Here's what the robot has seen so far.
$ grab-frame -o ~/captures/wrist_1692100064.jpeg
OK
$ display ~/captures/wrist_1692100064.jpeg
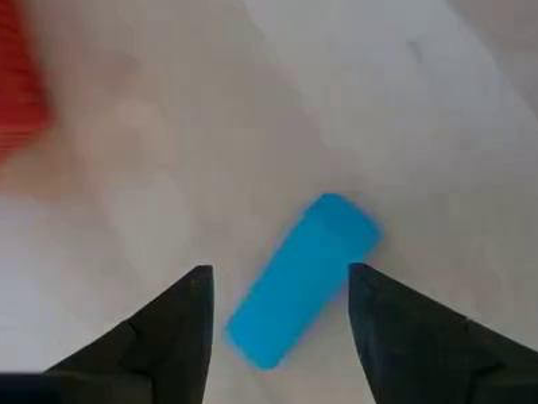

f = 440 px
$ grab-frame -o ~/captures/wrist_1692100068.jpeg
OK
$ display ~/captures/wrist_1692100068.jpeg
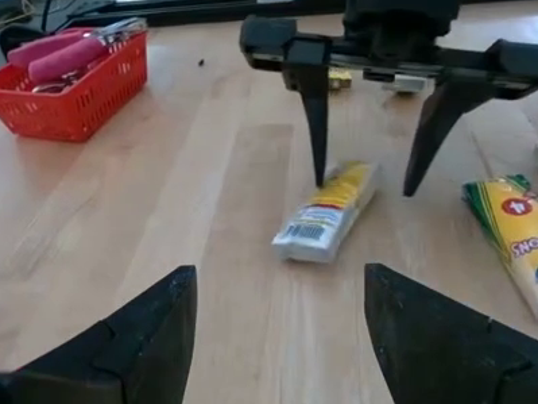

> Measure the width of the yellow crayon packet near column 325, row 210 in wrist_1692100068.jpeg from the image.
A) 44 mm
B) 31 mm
B
